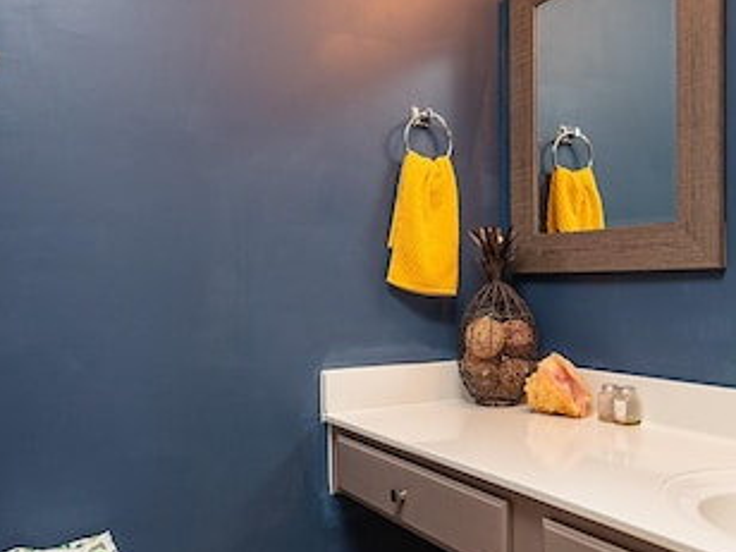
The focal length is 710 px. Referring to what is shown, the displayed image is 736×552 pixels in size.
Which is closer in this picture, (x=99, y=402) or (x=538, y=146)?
(x=99, y=402)

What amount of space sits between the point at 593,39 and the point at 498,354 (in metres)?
0.83

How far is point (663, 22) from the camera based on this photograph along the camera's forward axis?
5.16 ft

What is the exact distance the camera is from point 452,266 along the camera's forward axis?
1.93 meters

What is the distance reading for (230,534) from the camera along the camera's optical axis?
1681 mm

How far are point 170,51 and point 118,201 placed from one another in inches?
14.5

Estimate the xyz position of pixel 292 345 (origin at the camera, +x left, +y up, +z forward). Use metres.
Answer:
(0.18, -0.17, 1.76)

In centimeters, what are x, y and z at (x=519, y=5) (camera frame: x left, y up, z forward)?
(-42, 75, 199)

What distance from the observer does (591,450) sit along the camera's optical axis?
4.35 ft

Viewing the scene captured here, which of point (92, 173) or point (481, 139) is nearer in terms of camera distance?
point (92, 173)

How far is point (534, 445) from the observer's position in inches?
54.1

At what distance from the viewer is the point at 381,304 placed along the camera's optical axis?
188 centimetres

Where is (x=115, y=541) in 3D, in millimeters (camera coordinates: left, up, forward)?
(551, -585, 1558)

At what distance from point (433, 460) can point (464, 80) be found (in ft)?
3.76

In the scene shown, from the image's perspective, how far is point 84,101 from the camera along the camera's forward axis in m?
1.57

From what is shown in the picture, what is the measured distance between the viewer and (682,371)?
4.95 ft

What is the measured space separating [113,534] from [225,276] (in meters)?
0.62

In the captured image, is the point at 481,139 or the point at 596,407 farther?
the point at 481,139

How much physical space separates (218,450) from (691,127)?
128cm

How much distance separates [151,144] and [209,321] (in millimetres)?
417

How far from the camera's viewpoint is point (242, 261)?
67.3 inches
